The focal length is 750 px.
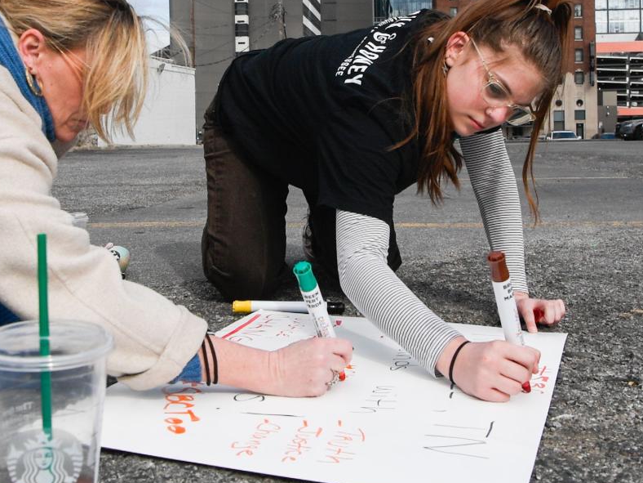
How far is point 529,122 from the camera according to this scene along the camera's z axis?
2.12 metres

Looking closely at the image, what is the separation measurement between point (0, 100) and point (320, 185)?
0.75m

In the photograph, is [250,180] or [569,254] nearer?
[250,180]

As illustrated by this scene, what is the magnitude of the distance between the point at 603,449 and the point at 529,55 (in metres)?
0.87

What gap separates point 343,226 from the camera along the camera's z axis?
5.41 feet

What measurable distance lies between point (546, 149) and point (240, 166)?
52.4 ft

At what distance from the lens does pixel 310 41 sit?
2.25 m

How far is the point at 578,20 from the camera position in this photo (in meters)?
63.1

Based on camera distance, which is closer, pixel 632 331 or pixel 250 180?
pixel 632 331

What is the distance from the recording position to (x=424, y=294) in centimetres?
242

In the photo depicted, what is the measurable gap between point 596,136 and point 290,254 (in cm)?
5975

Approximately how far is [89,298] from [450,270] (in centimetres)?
188

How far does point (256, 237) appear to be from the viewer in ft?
8.16

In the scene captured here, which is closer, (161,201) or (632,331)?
(632,331)

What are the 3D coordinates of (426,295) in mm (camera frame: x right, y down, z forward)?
(337, 173, 2407)

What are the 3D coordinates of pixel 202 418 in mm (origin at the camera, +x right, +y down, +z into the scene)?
(-213, 317, 1341)

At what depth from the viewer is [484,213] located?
2.32 m

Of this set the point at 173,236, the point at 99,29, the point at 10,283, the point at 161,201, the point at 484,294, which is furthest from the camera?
the point at 161,201

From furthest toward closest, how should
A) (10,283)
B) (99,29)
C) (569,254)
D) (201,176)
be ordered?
1. (201,176)
2. (569,254)
3. (99,29)
4. (10,283)

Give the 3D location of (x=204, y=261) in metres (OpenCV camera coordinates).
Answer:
(-0.39, 0.07, 2.49)

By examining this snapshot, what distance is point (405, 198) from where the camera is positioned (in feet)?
18.8

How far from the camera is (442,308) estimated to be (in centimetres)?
225

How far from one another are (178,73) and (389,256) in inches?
1111
